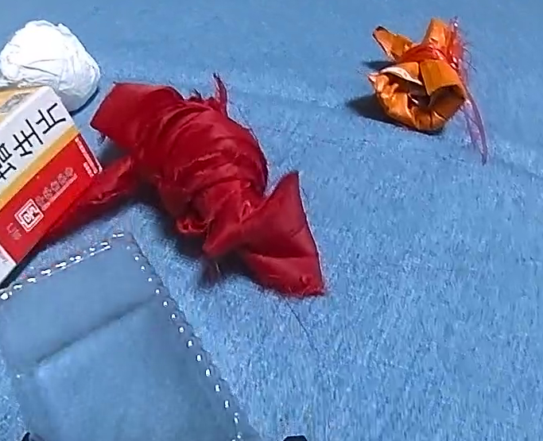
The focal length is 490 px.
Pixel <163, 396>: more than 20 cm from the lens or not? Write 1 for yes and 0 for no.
0
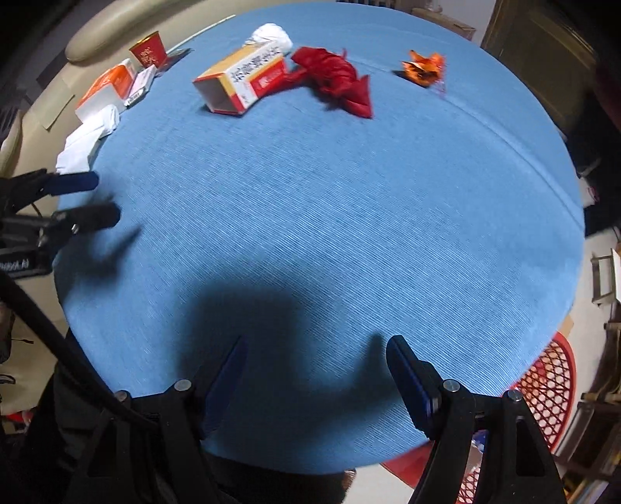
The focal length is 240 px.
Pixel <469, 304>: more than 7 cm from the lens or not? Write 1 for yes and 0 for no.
1
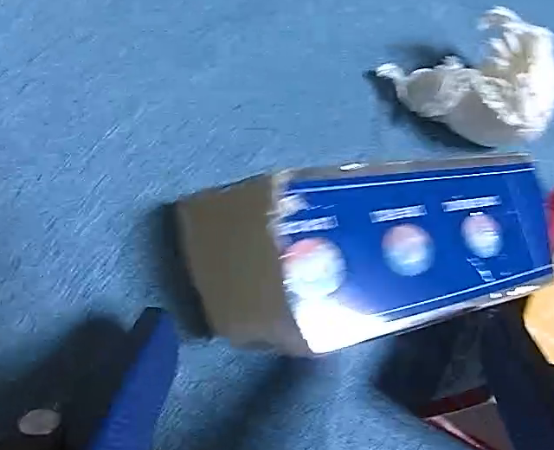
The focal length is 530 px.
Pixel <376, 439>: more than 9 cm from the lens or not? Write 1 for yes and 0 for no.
1
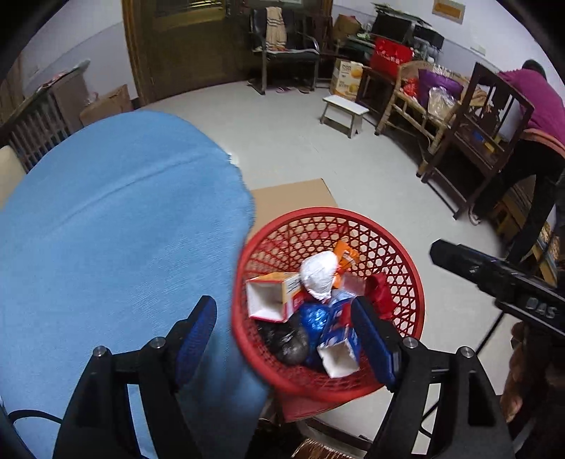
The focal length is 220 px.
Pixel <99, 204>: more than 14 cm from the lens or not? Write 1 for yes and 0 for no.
1
